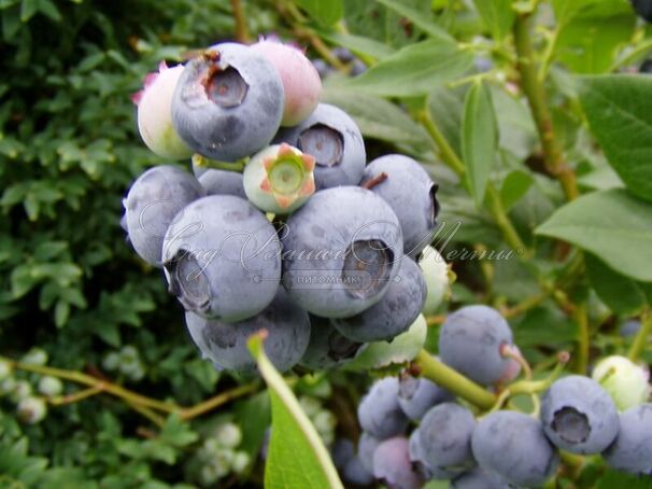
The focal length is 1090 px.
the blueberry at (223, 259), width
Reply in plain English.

A gripper closing on the blueberry at (223, 259) needs an opening of about 1.7cm.

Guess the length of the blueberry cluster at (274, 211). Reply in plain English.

The object referred to as the blueberry cluster at (274, 211) is roughly 4.6cm long.

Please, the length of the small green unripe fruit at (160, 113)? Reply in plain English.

A ruler laid along the small green unripe fruit at (160, 113) would read about 1.3cm.

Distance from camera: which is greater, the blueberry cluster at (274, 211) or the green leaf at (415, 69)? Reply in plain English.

Between the blueberry cluster at (274, 211) and the green leaf at (415, 69), the more distant from the lens is the green leaf.

